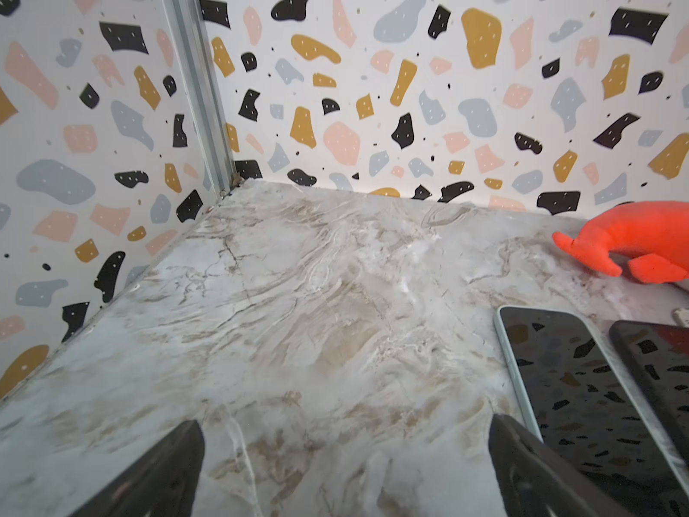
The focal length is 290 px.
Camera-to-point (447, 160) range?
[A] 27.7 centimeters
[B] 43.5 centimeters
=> [B] 43.5 centimeters
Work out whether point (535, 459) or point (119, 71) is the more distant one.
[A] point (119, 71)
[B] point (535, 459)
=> [A] point (119, 71)
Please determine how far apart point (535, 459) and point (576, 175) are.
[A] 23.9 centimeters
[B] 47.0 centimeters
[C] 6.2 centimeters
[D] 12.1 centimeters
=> [B] 47.0 centimeters
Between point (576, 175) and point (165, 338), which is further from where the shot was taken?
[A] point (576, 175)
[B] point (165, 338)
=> [A] point (576, 175)
